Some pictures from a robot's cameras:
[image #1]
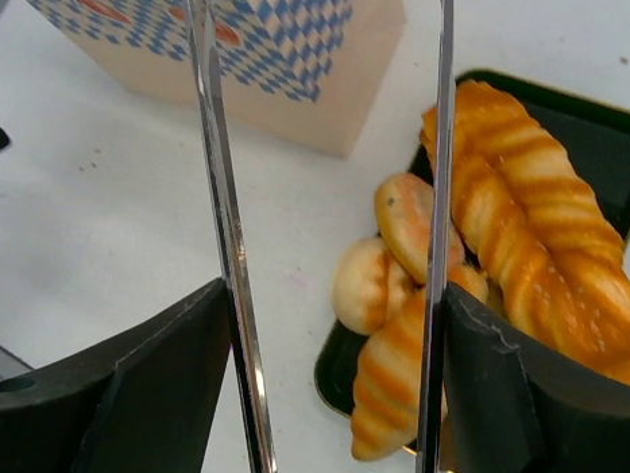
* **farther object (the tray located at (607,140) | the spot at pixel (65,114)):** The spot at pixel (65,114)
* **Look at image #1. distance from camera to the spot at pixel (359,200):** 0.478m
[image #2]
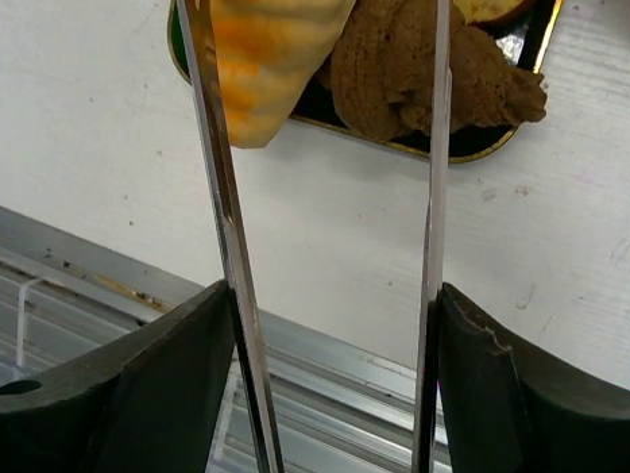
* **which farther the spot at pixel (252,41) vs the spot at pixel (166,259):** The spot at pixel (166,259)
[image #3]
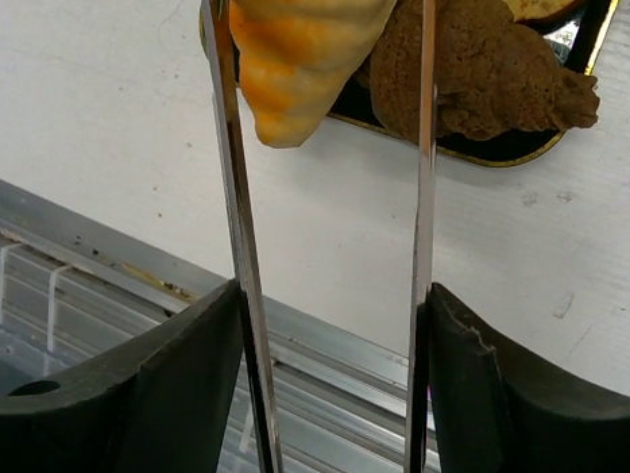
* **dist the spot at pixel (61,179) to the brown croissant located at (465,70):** 0.281m
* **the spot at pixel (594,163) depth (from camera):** 0.222m
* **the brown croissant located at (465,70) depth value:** 0.182m
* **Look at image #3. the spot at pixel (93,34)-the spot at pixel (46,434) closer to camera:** The spot at pixel (46,434)
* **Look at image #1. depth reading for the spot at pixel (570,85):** 0.442m
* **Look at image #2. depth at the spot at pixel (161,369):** 0.095m
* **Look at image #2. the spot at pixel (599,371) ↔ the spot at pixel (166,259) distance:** 0.247m
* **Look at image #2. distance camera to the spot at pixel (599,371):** 0.243m
